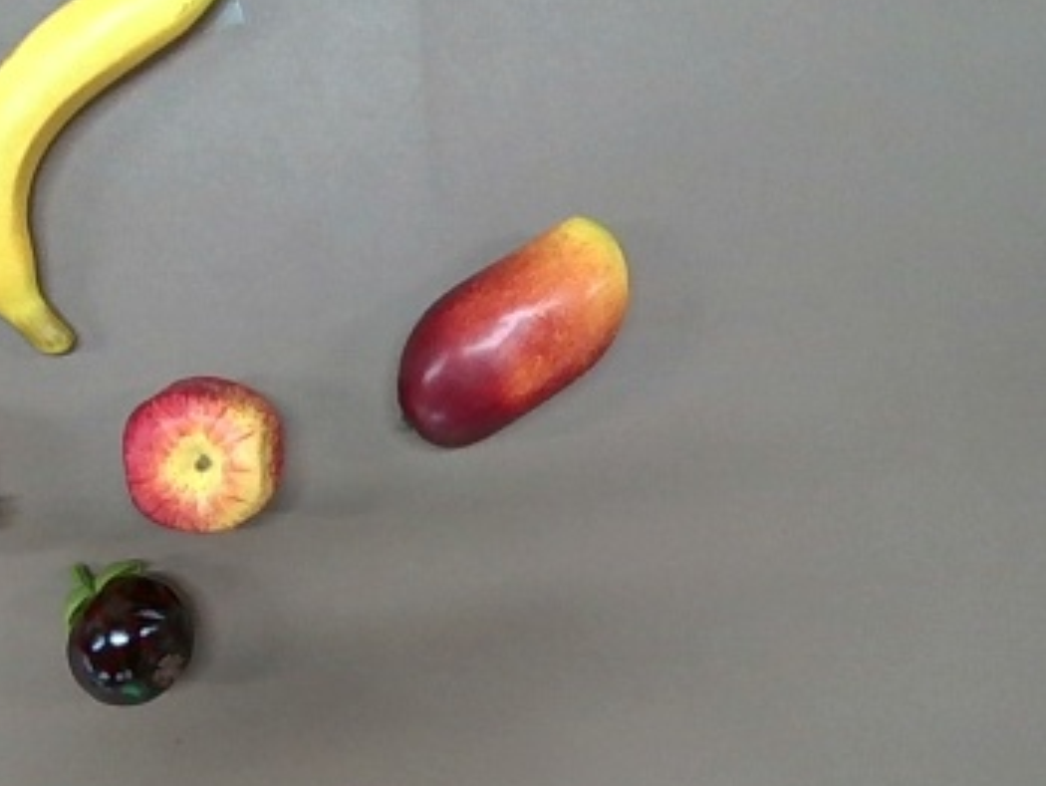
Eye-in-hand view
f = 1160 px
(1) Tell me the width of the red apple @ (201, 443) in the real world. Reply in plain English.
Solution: Probably around 6.8 centimetres.
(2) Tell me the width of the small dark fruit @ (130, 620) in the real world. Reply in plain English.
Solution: Probably around 5.7 centimetres.
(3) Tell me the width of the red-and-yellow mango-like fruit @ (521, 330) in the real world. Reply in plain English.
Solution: Probably around 6.3 centimetres.
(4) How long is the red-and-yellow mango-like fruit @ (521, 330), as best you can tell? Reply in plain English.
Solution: Around 11.6 centimetres, longest side.
